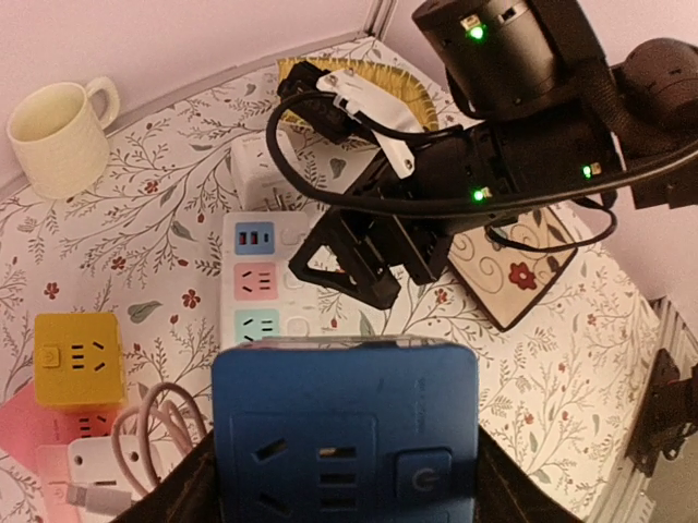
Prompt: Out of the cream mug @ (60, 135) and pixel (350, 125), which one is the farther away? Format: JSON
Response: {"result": "cream mug @ (60, 135)"}

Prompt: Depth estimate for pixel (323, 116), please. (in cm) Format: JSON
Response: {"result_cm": 21}

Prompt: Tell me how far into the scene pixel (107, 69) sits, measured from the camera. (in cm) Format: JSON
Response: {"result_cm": 33}

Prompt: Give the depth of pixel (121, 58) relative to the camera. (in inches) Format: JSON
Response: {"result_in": 13}

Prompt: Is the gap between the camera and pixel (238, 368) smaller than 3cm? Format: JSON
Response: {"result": false}

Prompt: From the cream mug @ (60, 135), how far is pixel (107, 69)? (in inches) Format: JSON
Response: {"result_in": 5}

